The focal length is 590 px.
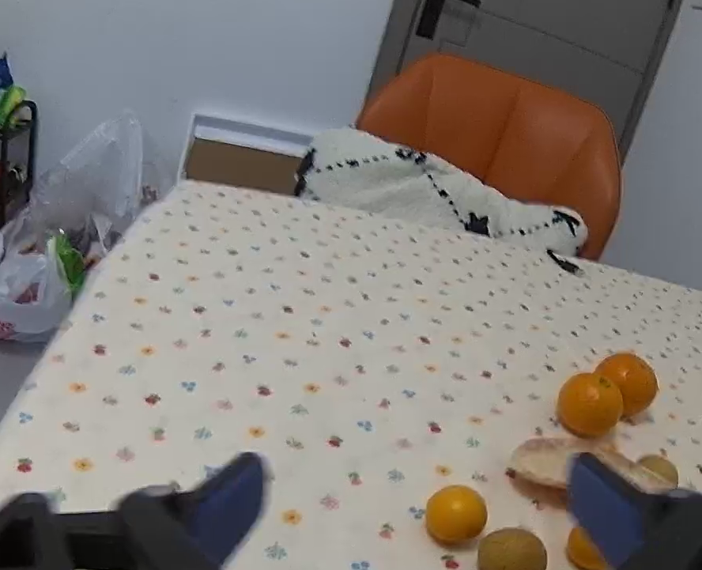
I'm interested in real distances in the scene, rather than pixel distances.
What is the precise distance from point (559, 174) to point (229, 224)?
2.336 ft

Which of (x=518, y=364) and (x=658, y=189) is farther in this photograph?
(x=658, y=189)

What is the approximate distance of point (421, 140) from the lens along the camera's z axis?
103.2cm

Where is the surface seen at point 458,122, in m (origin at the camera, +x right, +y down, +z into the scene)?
(0.189, -0.298, 1.031)

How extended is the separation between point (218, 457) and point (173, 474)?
0.02m

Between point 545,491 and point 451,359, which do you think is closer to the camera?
point 545,491

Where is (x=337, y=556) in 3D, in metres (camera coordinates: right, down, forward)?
(-0.007, 0.105, 0.212)

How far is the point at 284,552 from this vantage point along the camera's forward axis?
209 mm

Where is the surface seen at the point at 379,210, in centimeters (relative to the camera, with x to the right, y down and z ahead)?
(4.3, -11.7, 92.2)

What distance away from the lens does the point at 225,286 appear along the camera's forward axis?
14.99 inches

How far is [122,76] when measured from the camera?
1621 millimetres

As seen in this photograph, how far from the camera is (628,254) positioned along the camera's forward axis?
1742 millimetres

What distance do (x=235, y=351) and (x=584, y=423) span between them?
0.661 feet

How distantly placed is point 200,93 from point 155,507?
1752mm

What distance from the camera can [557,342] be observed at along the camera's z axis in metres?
0.42

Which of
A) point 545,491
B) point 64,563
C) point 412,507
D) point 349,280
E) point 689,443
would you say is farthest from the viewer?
point 349,280

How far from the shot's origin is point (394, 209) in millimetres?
922

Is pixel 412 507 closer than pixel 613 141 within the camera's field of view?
Yes

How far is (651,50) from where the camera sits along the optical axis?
5.504ft

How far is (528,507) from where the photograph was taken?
25.8 cm

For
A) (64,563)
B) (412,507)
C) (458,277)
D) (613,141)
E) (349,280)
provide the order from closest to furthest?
(64,563) < (412,507) < (349,280) < (458,277) < (613,141)

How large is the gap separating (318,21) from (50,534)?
1.74m

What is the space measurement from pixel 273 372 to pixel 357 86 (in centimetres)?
154.1
